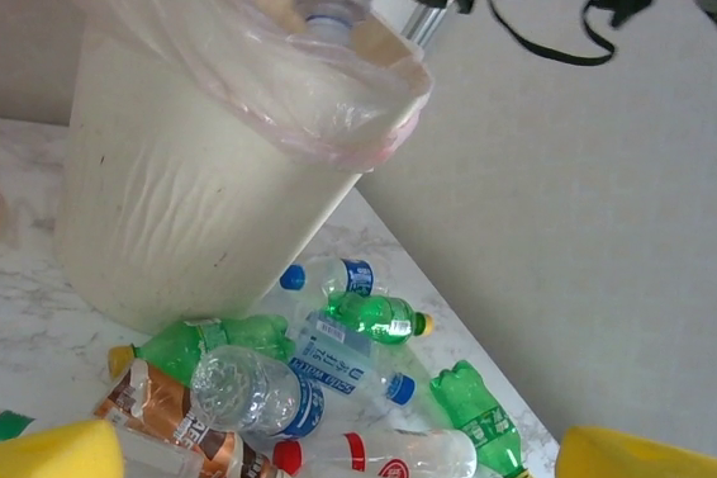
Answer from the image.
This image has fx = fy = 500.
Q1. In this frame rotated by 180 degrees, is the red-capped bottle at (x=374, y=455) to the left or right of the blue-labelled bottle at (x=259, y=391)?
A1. left

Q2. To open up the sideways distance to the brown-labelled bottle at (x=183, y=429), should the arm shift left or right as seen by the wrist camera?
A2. right

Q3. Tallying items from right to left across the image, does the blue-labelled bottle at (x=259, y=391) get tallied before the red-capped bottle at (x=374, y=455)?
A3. no

